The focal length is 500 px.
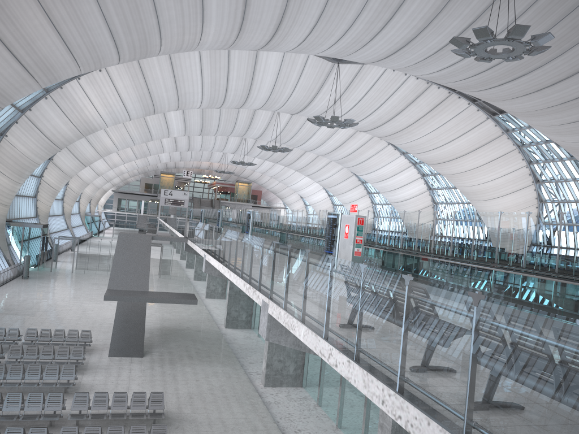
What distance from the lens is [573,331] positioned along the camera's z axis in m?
2.76

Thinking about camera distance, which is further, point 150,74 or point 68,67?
point 150,74

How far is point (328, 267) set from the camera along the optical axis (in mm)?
6417

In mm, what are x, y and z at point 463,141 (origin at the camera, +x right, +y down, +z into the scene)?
(16227, -7045, 46799)

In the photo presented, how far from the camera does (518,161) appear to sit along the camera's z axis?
4699 centimetres

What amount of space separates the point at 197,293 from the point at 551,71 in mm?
28981

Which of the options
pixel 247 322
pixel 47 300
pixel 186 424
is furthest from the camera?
pixel 47 300

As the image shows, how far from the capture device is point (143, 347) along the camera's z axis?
23177mm

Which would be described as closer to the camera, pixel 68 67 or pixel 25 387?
pixel 25 387

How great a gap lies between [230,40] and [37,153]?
69.5 ft

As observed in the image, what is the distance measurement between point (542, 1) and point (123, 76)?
90.5 ft

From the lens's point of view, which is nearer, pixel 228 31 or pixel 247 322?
pixel 228 31

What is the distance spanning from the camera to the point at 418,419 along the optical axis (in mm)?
4159

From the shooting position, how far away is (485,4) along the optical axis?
81.1 ft

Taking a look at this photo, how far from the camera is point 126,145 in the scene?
196 feet

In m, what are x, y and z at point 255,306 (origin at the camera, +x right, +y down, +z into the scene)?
(-1.96, 5.19, 29.20)

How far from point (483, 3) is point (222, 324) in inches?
880

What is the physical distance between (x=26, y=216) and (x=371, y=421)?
1908 inches

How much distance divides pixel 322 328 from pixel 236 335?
22089 mm

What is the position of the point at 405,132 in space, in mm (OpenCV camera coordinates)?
(11110, -8083, 47945)

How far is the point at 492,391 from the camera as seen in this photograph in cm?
332

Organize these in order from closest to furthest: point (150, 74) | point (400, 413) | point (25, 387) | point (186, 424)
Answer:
point (400, 413) → point (186, 424) → point (25, 387) → point (150, 74)

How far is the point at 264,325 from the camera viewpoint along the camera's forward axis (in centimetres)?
937
